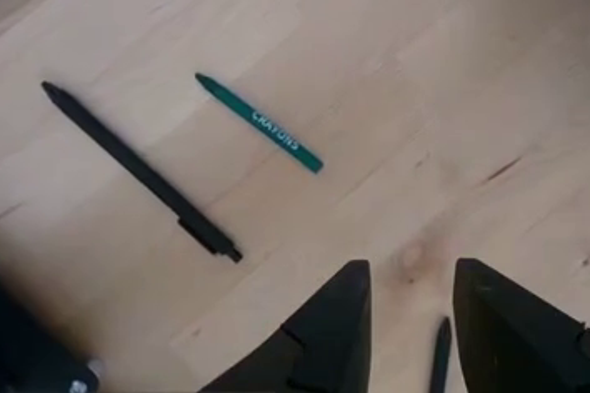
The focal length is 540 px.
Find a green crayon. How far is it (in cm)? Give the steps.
Location: (260, 122)
Endpoints: (197, 74), (321, 168)
Apparent size = √((321 - 197)² + (168 - 74)²) = 156 px
Actual size ≈ 8.9 cm
Distance = focal length × actual size / apparent size = 540 × 8.9 / 156 = 30.8 cm
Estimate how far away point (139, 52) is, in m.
0.305
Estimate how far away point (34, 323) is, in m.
0.300
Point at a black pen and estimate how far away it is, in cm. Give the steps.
Location: (194, 222)
Endpoints: (43, 83), (235, 260)
Apparent size = √((235 - 43)² + (260 - 83)²) = 261 px
Actual size ≈ 14.6 cm
Distance = focal length × actual size / apparent size = 540 × 14.6 / 261 = 30.2 cm
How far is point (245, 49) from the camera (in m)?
0.313
